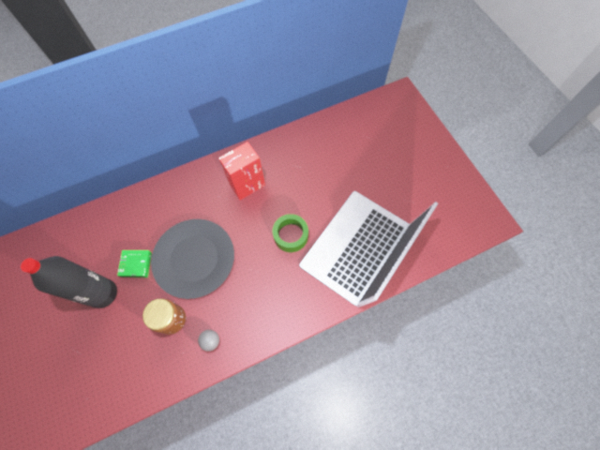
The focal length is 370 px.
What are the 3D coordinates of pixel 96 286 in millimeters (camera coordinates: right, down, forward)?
(-535, 161, 964)

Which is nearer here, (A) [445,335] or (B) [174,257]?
(B) [174,257]

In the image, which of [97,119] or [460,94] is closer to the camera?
[97,119]

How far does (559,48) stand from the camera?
2233 millimetres

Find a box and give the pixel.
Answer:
(243, 171)

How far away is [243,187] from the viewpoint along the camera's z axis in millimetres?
1127

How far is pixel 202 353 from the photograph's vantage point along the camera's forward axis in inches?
39.74

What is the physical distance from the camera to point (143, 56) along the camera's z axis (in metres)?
0.968

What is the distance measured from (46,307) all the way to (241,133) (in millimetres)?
858

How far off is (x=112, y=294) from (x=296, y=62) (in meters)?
0.926

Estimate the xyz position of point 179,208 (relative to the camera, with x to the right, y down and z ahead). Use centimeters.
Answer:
(-38.4, -5.2, 117.2)

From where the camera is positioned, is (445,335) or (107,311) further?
(445,335)

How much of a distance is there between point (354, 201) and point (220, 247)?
44.0 cm

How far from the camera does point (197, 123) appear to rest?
126.9 cm

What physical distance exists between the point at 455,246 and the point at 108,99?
1.096 meters

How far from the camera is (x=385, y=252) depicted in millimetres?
1097

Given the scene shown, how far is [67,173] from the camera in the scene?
1.207 meters

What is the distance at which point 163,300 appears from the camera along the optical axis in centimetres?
95.8

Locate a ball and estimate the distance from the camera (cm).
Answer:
(208, 340), 96.8 cm

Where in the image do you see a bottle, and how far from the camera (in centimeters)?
(70, 281), 86.4 centimeters
